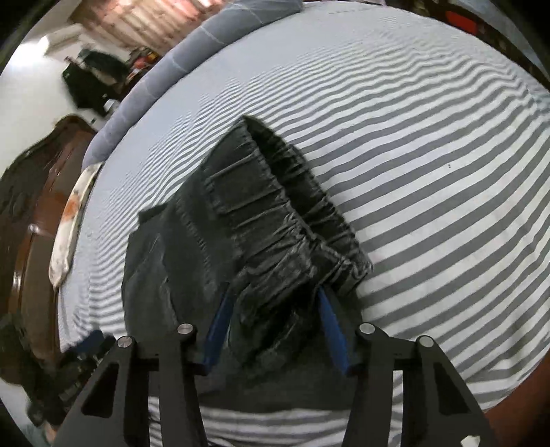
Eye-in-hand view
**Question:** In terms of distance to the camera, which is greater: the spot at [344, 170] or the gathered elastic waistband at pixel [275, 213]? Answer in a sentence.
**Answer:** It's the spot at [344, 170].

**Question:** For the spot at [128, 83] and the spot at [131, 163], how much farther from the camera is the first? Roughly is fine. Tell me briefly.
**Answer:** 1.06 m.

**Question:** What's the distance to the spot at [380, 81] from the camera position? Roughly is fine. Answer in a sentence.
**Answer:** It's about 0.17 m away.

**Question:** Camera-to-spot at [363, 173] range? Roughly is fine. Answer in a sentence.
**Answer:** The camera is 0.15 m from the spot at [363, 173].

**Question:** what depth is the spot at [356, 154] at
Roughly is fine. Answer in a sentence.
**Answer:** I'd say 0.16 m.

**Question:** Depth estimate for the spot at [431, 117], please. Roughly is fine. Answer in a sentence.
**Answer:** That's 0.13 m.

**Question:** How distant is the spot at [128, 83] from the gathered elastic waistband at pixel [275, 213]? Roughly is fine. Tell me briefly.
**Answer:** 2.75 m

